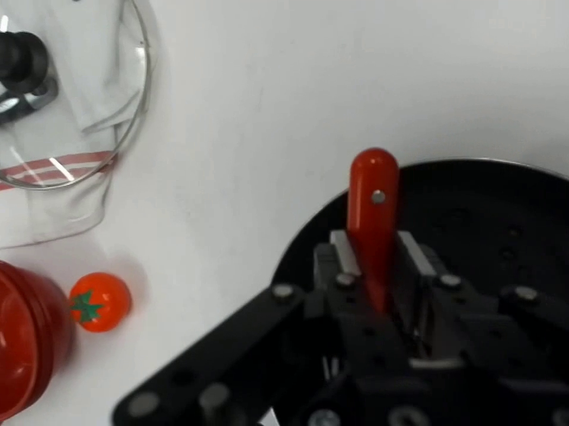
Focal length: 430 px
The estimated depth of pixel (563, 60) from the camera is 30.8 centimetres.
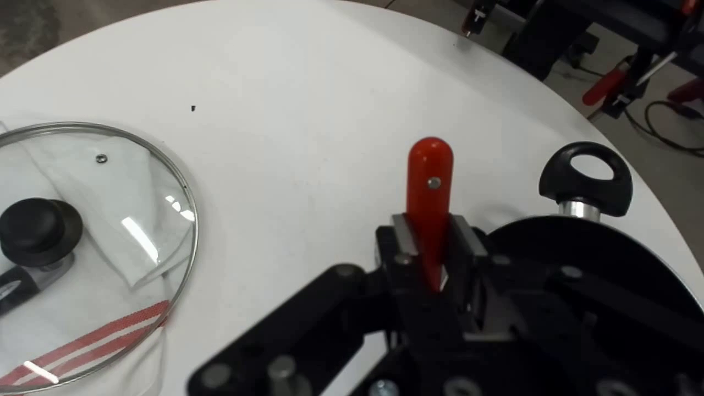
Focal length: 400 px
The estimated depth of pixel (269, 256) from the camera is 40.6 centimetres.
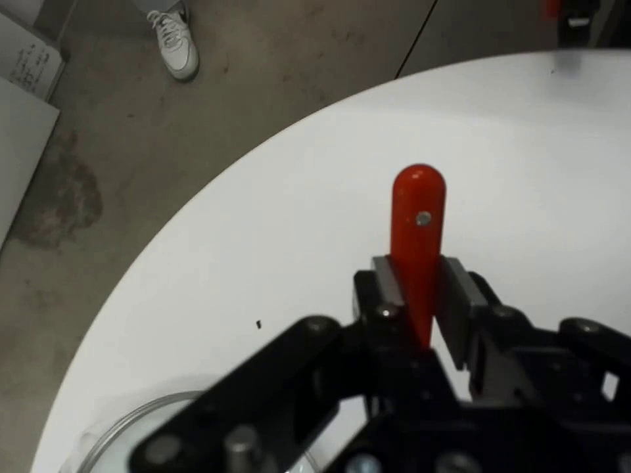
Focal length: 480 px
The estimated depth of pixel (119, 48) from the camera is 155.8 centimetres.
